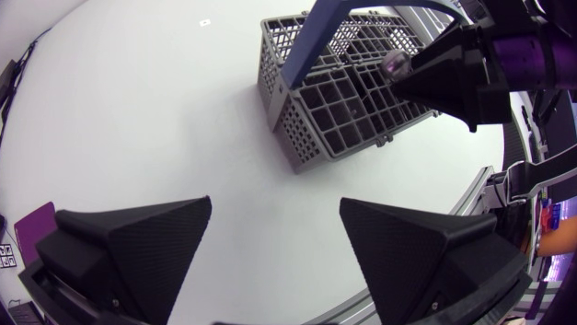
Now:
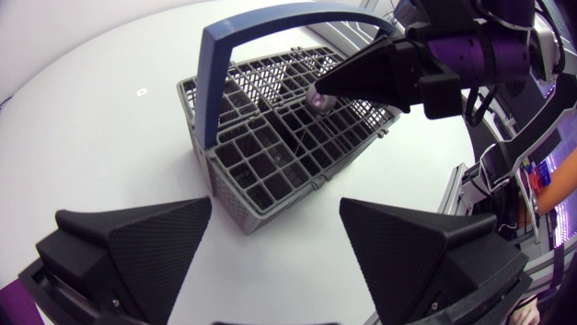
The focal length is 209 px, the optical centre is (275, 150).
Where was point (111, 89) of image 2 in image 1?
[171, 18]
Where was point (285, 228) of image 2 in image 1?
[330, 176]
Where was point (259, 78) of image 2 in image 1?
[339, 32]
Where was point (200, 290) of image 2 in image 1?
[240, 221]
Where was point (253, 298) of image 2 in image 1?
[287, 236]
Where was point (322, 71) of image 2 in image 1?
[395, 40]
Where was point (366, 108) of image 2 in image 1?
hidden
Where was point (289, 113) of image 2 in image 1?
[365, 72]
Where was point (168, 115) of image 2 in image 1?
[233, 49]
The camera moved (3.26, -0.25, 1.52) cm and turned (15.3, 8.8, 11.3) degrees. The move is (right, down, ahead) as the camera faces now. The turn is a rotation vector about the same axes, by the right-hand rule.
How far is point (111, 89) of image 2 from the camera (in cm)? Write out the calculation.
Same point in image 1: (171, 18)
Lens distortion: too large to triangulate
Depth by eye ≈ 29.7 cm
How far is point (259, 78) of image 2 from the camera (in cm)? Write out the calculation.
Same point in image 1: (339, 32)
Lens distortion: too large to triangulate
Depth by eye ≈ 21.0 cm
